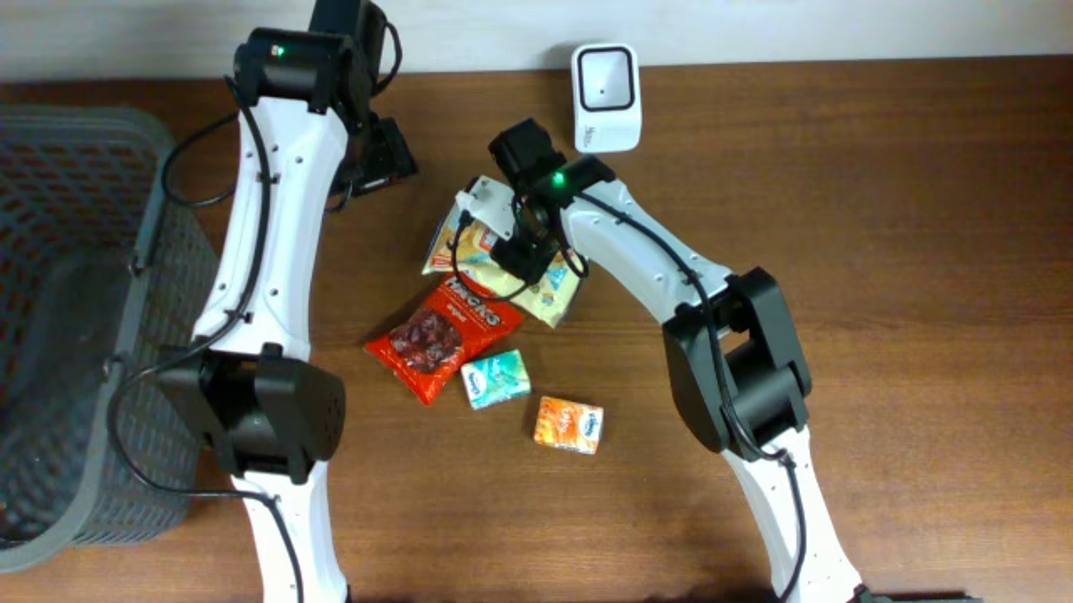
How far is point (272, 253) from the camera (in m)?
0.51
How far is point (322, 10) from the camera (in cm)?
61.4
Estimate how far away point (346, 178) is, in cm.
69.5
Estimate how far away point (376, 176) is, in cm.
71.9
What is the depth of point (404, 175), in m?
0.75
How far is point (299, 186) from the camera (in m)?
0.52
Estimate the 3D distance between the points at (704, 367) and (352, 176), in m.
0.36
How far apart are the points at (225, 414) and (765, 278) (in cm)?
40.2
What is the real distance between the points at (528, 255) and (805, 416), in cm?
37.9
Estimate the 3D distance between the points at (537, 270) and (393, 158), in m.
0.23
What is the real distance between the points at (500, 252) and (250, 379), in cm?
37.4
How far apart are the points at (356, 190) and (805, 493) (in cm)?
47.8
